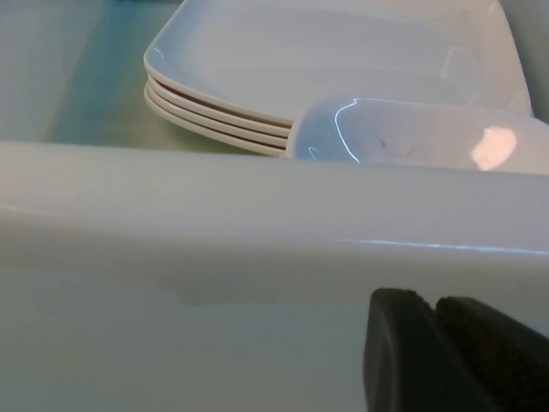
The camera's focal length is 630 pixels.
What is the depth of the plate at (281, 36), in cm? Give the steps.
Actual size ≈ 24.0 cm
Edge pixels: (160, 31), (522, 72)
Size in the image = sqrt((522 - 160)^2 + (72 - 31)^2) = 364 px
Distance from the camera = focal length * actual size / size in the image = 630 * 24.0 / 364 = 41.5 cm
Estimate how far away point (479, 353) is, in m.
0.091
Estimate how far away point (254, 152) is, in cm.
36.8
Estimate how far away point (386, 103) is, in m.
0.312
